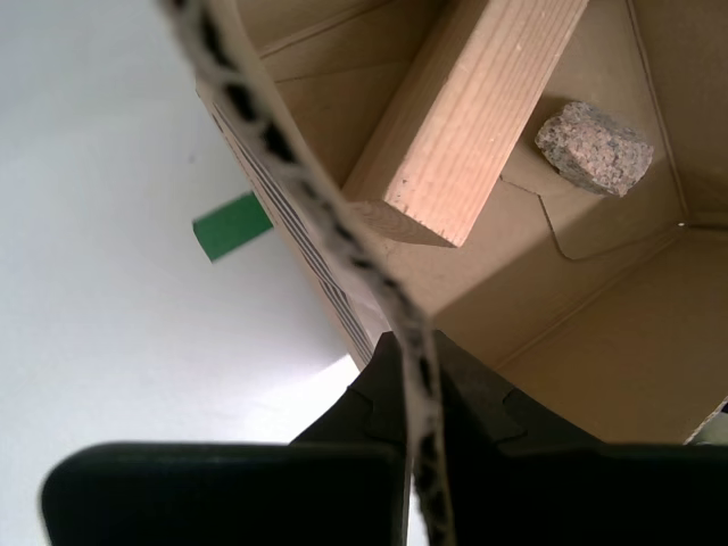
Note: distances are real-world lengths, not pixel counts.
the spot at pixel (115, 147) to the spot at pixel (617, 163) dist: 26 centimetres.
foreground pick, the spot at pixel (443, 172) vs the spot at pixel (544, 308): The spot at pixel (443, 172).
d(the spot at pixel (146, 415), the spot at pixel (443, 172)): 19 centimetres.
